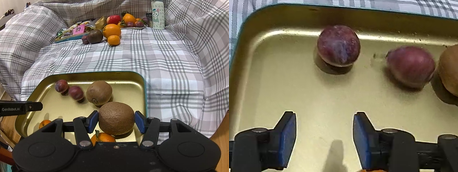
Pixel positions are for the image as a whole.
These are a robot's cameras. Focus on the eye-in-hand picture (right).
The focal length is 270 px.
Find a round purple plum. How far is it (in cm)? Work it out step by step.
Location: (338, 46)
Endpoints: (317, 43), (360, 48)
Span in the image = √((360 - 317)² + (48 - 43)²) = 43 px
True span ≈ 3.8 cm
Distance from the camera = focal length × true span / span in the image = 270 × 3.8 / 43 = 23.9 cm
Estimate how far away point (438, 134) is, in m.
0.221
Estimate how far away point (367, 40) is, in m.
0.271
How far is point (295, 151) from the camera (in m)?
0.198
